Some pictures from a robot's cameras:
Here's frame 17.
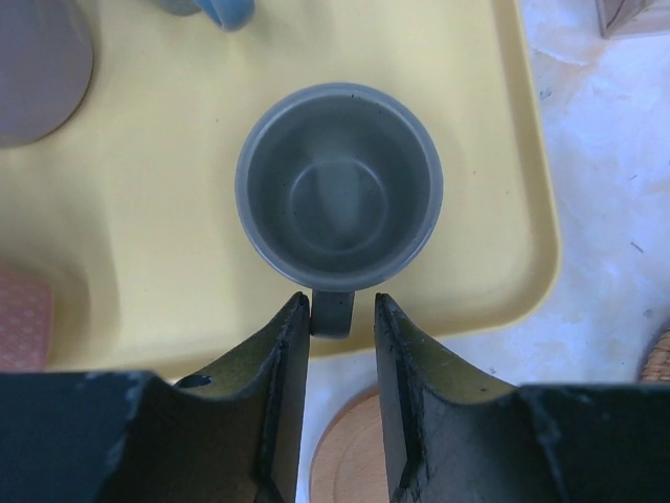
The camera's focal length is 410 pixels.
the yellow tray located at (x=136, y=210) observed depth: 0.181 m
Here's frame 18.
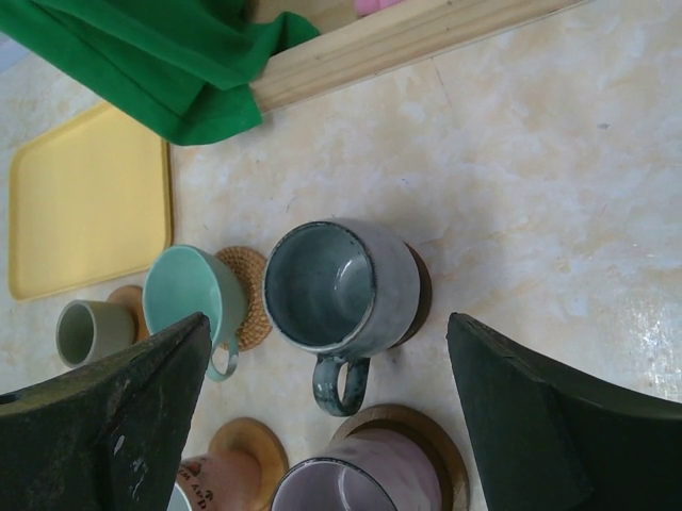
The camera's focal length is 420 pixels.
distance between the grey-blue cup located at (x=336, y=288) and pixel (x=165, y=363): 0.232 m
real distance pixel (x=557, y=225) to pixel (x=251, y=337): 0.266 m
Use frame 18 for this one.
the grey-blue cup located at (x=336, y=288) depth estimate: 0.334 m
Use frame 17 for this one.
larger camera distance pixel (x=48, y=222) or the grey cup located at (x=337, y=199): pixel (x=48, y=222)
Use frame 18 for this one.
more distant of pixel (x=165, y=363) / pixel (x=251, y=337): pixel (x=251, y=337)
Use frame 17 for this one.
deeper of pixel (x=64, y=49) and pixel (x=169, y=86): pixel (x=169, y=86)
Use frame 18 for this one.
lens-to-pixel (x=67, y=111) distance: 0.560 m
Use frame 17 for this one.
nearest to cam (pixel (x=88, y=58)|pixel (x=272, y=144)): pixel (x=272, y=144)
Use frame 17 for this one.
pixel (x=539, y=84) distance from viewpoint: 0.189 m
